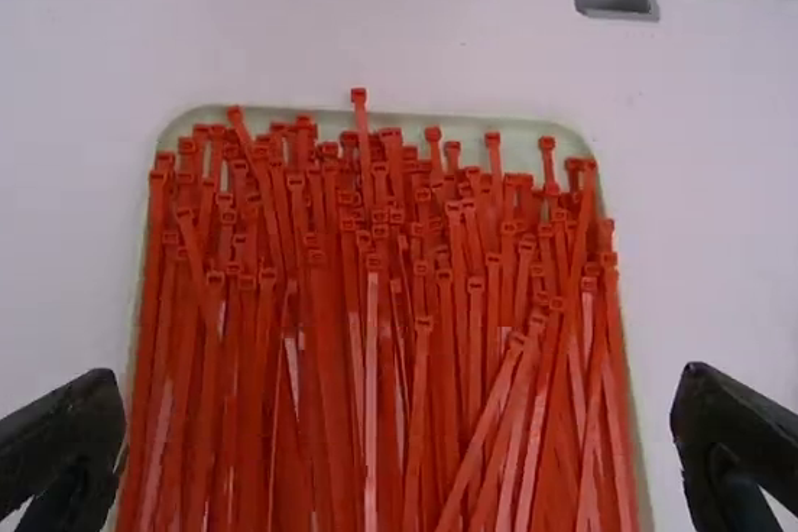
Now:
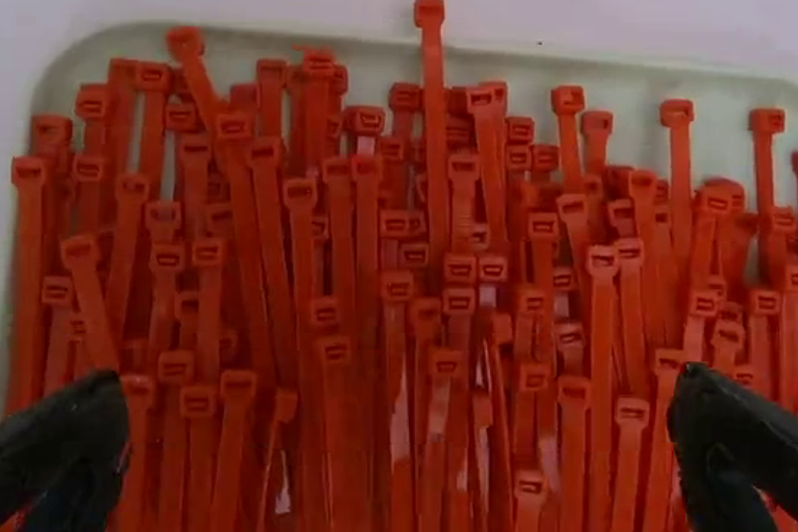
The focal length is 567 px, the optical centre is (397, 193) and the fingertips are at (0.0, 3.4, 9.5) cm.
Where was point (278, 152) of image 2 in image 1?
[283, 165]
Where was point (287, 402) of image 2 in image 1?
[292, 285]
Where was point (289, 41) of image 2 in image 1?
[288, 111]
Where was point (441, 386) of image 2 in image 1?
[373, 273]
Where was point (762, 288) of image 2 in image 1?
[543, 223]
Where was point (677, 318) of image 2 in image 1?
[497, 239]
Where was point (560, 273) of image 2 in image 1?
[434, 220]
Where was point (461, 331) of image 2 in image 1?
[382, 245]
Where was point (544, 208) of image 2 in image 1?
[422, 186]
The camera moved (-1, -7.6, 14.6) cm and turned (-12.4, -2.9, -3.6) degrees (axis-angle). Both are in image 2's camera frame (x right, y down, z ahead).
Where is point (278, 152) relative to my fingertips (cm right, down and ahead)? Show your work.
Same point in image 1: (283, 165)
Lens distortion: small
With the camera's turn undone = (283, 165) rotated by (12.4, 2.9, 3.6) degrees = (315, 33)
Parallax in y = 33 - 152 = -119 px
Pixels from centre = 33 - 193 = -160 px
Depth = (focal length * move down - pixels from centre * move ahead) / parallax = (567 * (-7.6) - (-160) * 14.6) / (-119) = (-4309.2 - (-2336)) / (-119) = -1973.2 / (-119) = 16.6 cm
Right of the camera = (x - centre x) * depth / focal length = (278 - 397) * 16.6 / 567 = -3.5 cm
Down from the camera = (y - centre y) * depth / focal length = (152 - 193) * 16.6 / 567 = -1.2 cm
Offset = (right, down, depth) - fingertips = (-3.5, -1.2, 16.6) - (0.0, 3.4, 9.5) = (-3.5, -4.6, 7.1) cm
Would the fingertips close on that exact spot? no
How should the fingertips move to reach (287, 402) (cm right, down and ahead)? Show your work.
Same point in image 1: (292, 285)
Lens distortion: small
With the camera's turn undone = (292, 285) rotated by (12.4, 2.9, 3.6) degrees = (321, 156)
Parallax in y = 156 - 402 = -246 px
Pixels from centre = 156 - 193 = -37 px
Depth = (focal length * move down - pixels from centre * move ahead) / parallax = (567 * (-7.6) - (-37) * 14.6) / (-246) = (-4309.2 - (-540.2)) / (-246) = -3769 / (-246) = 15.3 cm
Right of the camera = (x - centre x) * depth / focal length = (287 - 397) * 15.3 / 567 = -3.0 cm
Down from the camera = (y - centre y) * depth / focal length = (402 - 193) * 15.3 / 567 = 5.6 cm
Offset = (right, down, depth) - fingertips = (-3.0, 5.6, 15.3) - (0.0, 3.4, 9.5) = (-3.0, 2.2, 5.8) cm
Would the fingertips close on that exact spot? no
